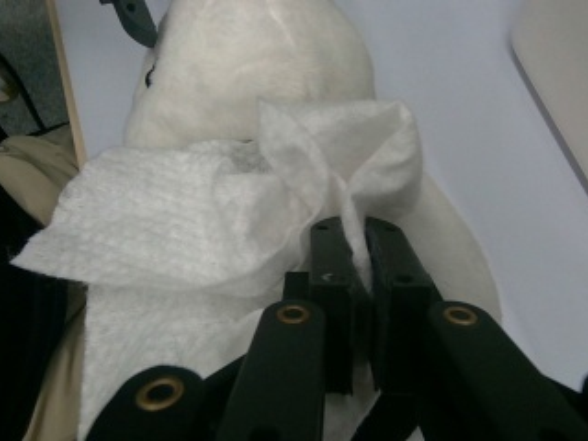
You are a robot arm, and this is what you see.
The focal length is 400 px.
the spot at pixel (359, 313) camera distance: 89 millimeters.
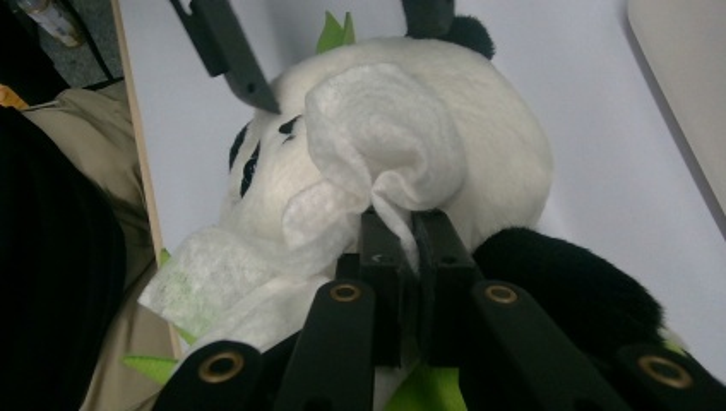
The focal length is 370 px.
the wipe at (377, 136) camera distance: 94 millimeters.
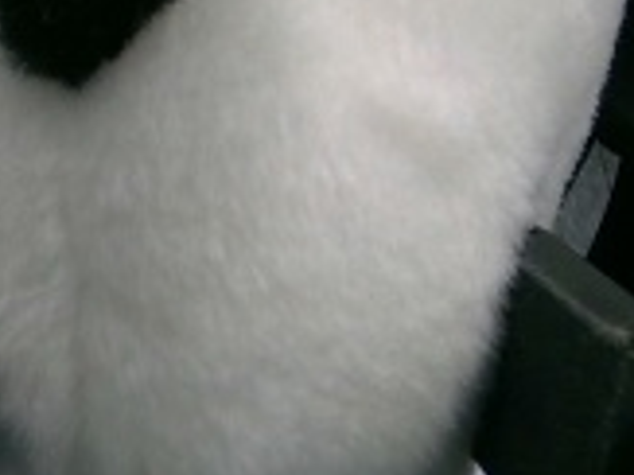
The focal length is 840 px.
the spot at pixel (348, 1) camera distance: 73 millimeters.
